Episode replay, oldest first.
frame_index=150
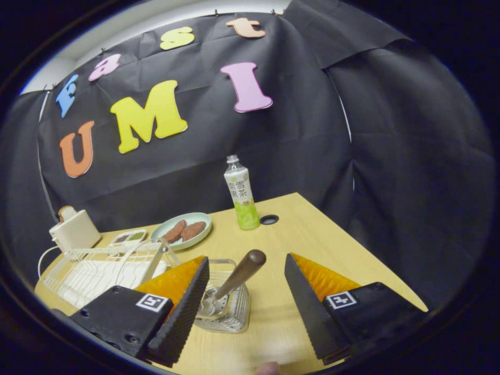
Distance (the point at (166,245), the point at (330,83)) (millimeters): 989
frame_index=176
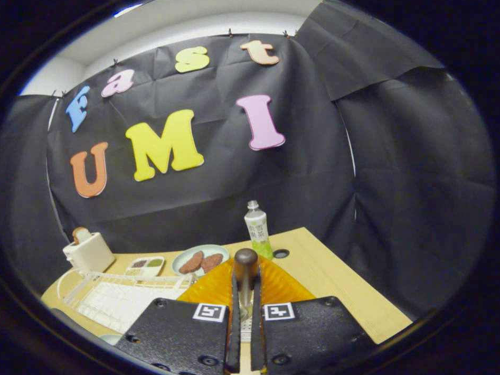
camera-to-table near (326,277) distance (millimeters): 324
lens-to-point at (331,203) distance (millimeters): 799
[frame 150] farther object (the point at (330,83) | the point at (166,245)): point at (330,83)
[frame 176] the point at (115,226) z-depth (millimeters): 635
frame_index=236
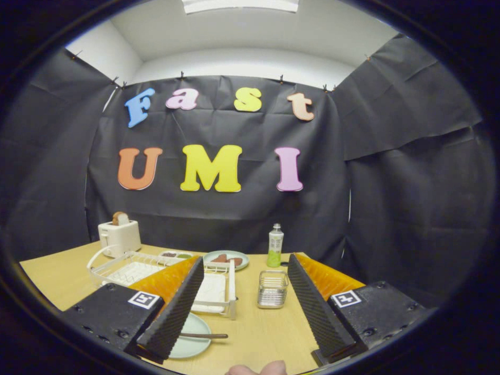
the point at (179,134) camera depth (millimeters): 937
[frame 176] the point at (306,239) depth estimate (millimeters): 568
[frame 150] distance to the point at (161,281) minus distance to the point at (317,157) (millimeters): -646
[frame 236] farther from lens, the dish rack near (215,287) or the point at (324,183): point at (324,183)
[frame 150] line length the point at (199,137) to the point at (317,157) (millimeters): 526
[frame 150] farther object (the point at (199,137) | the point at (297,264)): point at (199,137)
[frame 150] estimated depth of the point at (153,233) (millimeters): 459
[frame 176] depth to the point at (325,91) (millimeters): 725
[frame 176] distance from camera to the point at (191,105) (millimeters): 687
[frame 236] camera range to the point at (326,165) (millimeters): 1061
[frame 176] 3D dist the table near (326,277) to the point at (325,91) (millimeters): 977
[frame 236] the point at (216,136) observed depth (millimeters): 992
